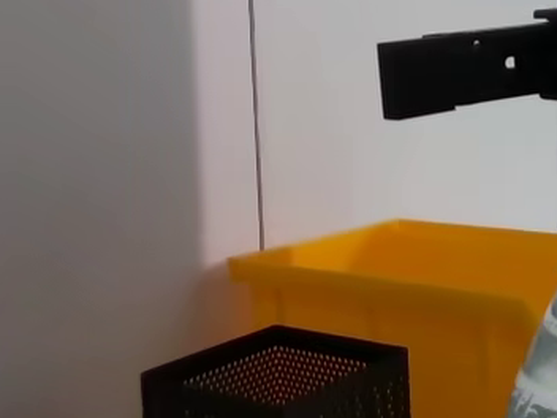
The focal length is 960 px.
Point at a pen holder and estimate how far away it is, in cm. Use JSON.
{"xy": [272, 410], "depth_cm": 31.4}
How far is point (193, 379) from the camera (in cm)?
37.1
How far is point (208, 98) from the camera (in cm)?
51.2
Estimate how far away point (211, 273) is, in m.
0.514
